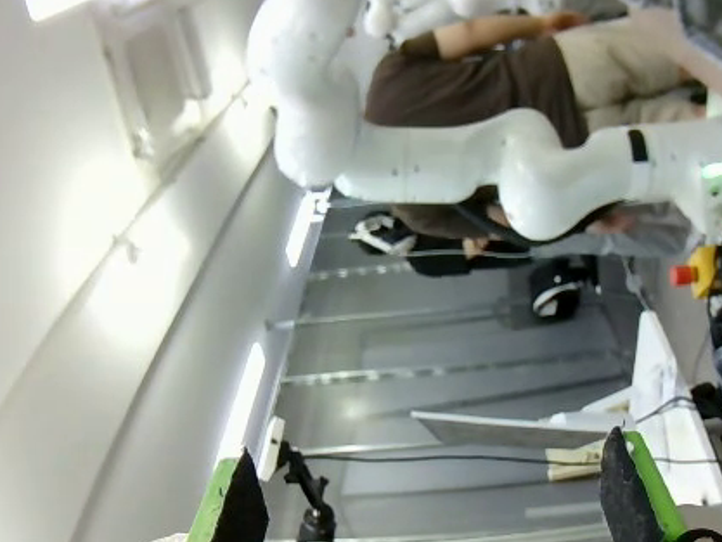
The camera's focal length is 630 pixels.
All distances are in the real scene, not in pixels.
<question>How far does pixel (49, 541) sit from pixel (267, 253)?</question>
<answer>About 252 cm</answer>
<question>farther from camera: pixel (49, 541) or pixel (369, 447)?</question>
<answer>Pixel (369, 447)</answer>
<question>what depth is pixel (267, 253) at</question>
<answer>About 417 cm</answer>
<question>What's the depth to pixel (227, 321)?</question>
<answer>About 353 cm</answer>
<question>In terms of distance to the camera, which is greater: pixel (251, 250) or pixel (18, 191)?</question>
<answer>Pixel (251, 250)</answer>
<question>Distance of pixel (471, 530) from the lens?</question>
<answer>About 344 cm</answer>
